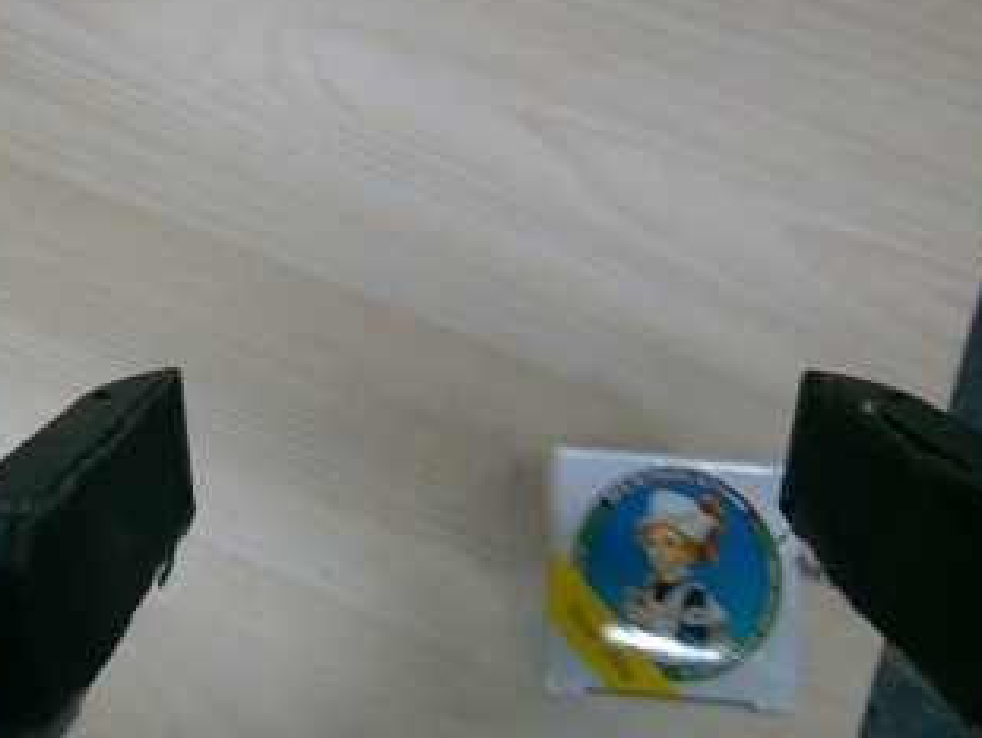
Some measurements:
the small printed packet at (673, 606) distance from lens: 12 centimetres.
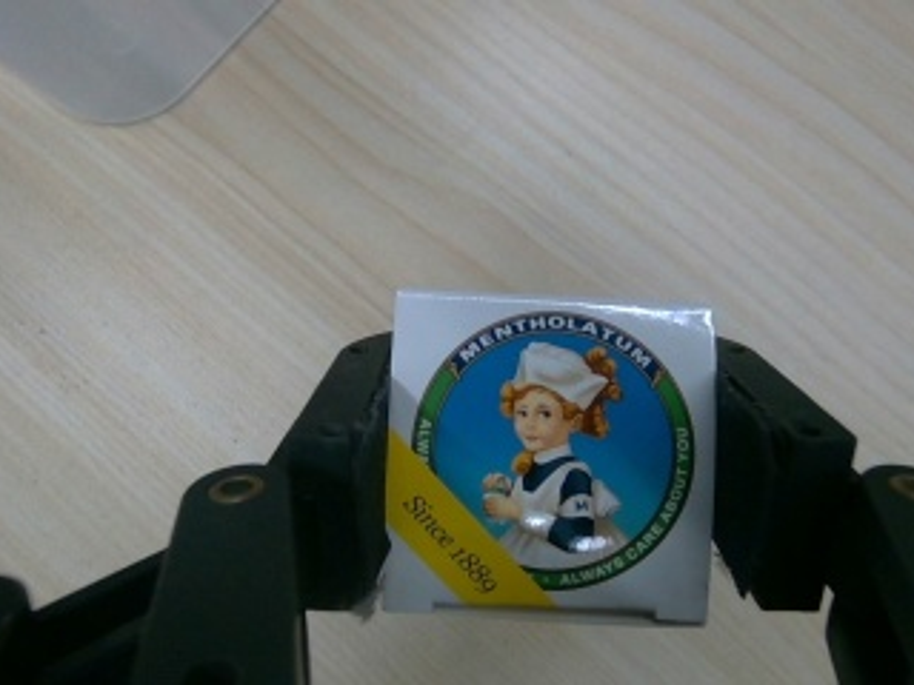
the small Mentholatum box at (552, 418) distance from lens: 9 centimetres.
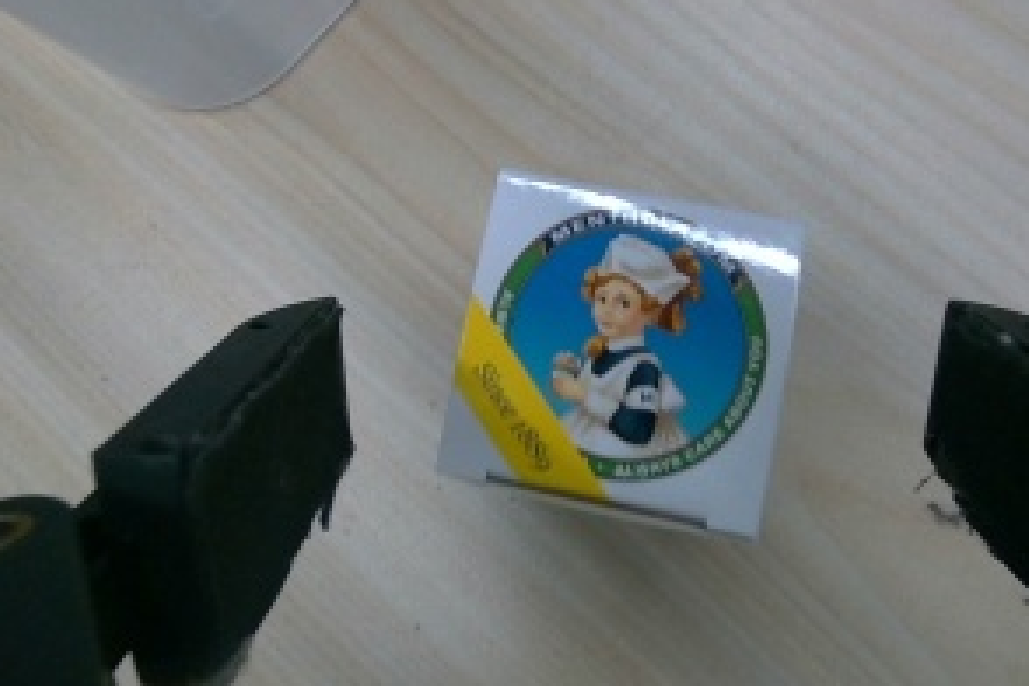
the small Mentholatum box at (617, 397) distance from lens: 12 centimetres.
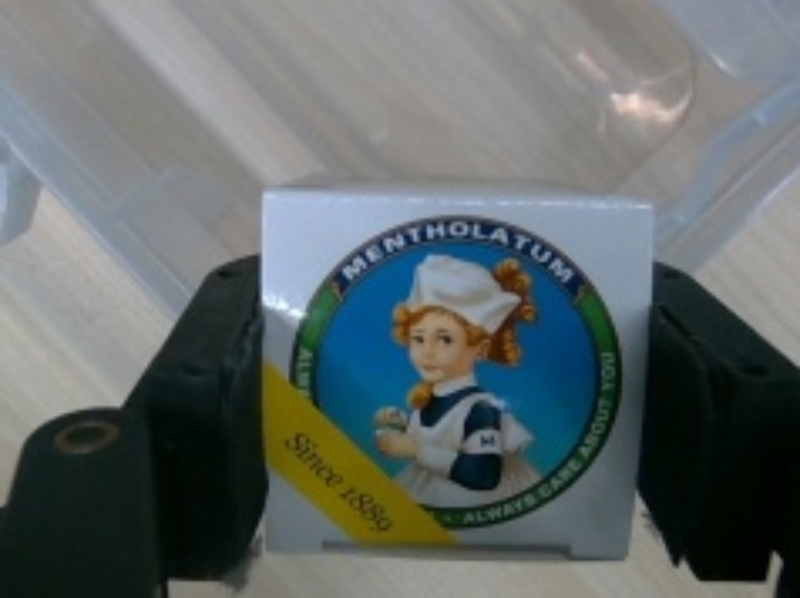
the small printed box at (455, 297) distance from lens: 8 centimetres.
